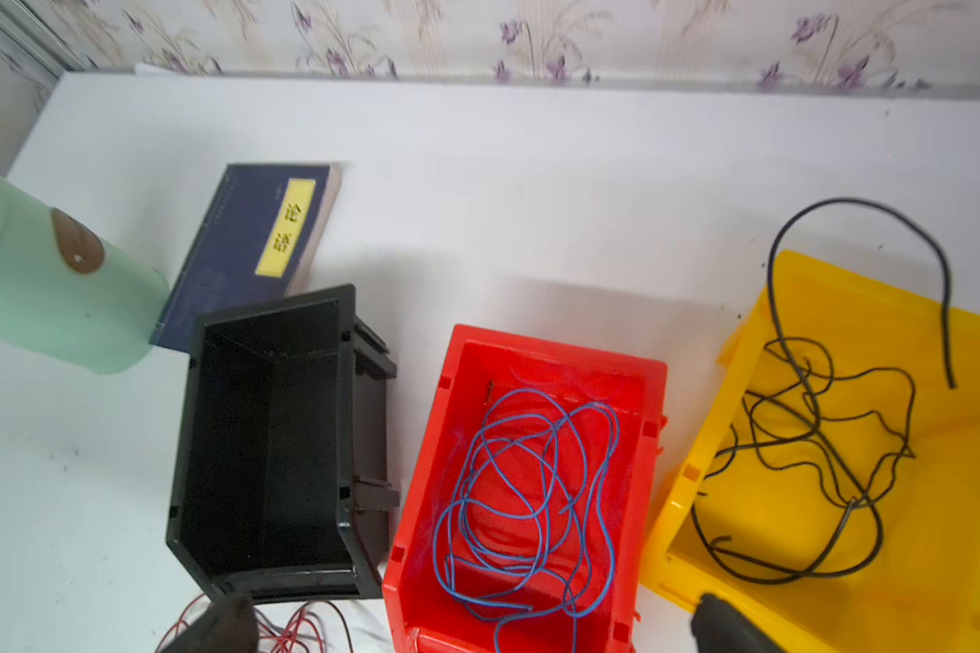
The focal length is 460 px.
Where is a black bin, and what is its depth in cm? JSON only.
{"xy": [272, 311], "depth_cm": 30.3}
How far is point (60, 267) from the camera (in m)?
0.34
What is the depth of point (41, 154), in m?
0.55
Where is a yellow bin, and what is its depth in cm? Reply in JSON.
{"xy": [971, 522], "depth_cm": 19.8}
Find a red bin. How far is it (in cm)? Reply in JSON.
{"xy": [554, 352], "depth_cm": 25.0}
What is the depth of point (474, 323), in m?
0.35
